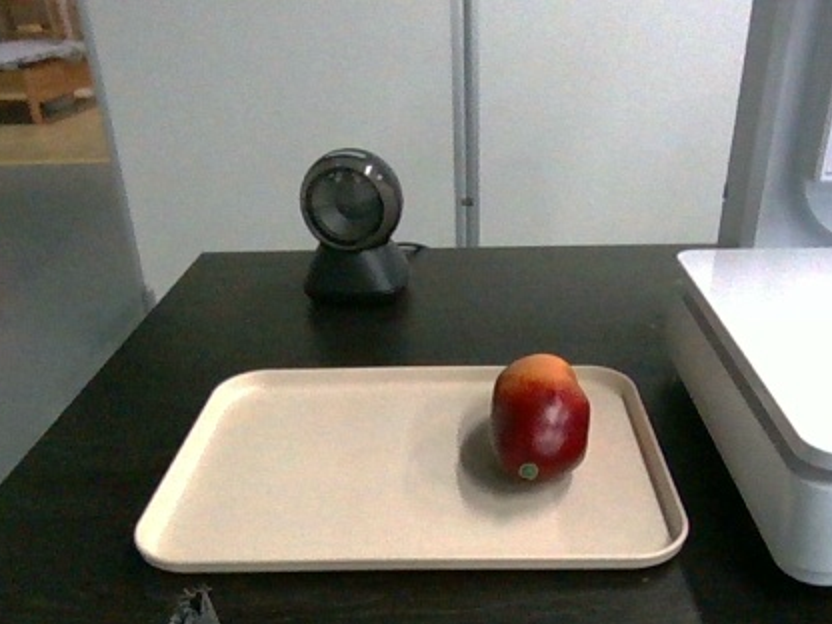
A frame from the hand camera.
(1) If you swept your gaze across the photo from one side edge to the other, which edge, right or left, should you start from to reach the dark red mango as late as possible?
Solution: Left
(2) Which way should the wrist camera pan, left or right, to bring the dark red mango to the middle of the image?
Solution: Right
